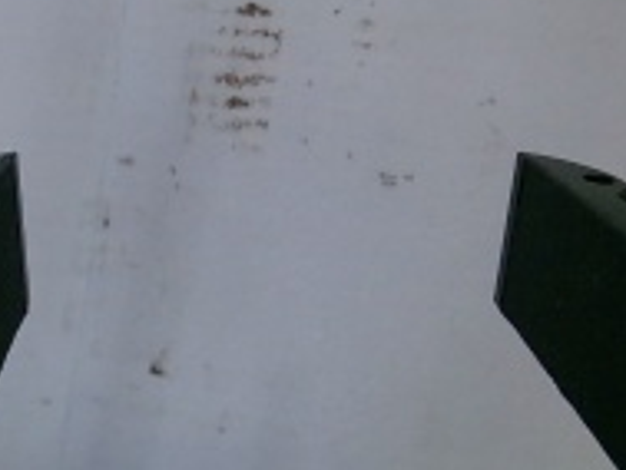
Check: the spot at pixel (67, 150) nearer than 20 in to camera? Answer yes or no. Yes.
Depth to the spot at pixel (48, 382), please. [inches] About 13.6 in.
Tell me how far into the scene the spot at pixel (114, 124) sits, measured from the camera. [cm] About 34.0 cm.
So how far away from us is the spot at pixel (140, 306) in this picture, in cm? About 34.6 cm.
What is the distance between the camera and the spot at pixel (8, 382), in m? About 0.344 m.
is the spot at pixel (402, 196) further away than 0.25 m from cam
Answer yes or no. Yes.
